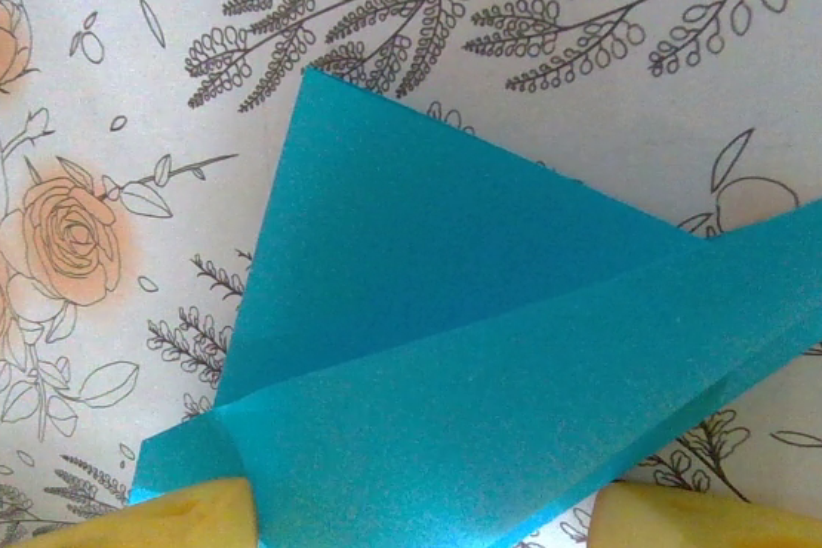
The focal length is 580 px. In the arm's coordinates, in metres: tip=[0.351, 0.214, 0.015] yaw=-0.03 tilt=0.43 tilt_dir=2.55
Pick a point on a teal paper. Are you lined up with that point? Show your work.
Teal paper: at (473, 336)
Spot straight below the gripper: (436, 504)
Offset right in the picture ~ 0.006 m
Offset up in the picture ~ 0.029 m
Picture right, in the arm's axes = (cos(yaw), sin(yaw)) = (cos(-0.03), sin(-0.03)) = (1.000, -0.030)
Picture up, in the arm's axes = (-sin(yaw), cos(yaw)) = (0.030, 1.000)
Move = offset right * picture right + offset up * picture up = 0.006 * (1.000, -0.030) + 0.029 * (0.030, 1.000) = (0.007, 0.029) m
Goal = tip + move = (0.351, 0.214) + (0.007, 0.029) = (0.358, 0.243) m
Distance to move = sqrt(0.007**2 + 0.029**2) = 0.030 m
Lined up (within 0.02 m)? 0.030 >= 0.02, so no
